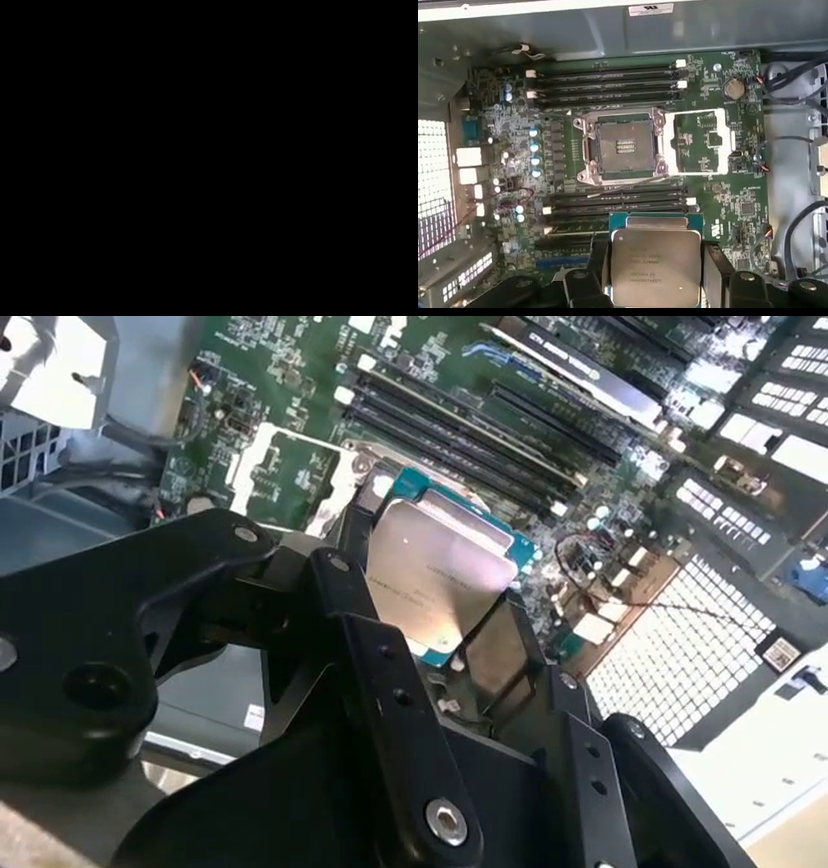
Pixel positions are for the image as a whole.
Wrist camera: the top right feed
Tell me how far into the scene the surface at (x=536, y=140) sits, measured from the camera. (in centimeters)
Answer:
33.6
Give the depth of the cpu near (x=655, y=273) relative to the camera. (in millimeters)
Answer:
155
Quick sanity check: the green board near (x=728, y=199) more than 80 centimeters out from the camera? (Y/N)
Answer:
N
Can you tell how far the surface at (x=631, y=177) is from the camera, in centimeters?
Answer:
33.4
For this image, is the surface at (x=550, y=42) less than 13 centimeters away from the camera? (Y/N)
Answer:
N
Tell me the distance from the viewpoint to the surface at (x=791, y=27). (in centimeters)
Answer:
27.7
